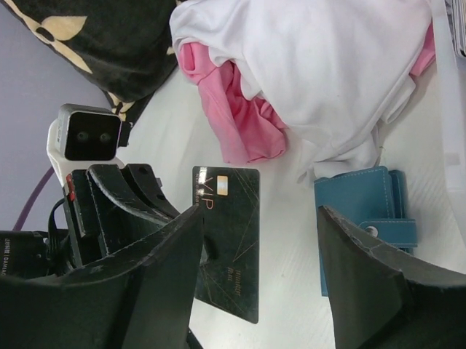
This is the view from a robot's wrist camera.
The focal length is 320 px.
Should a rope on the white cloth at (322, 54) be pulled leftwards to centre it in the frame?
Yes
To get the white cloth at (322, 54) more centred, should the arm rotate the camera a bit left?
No
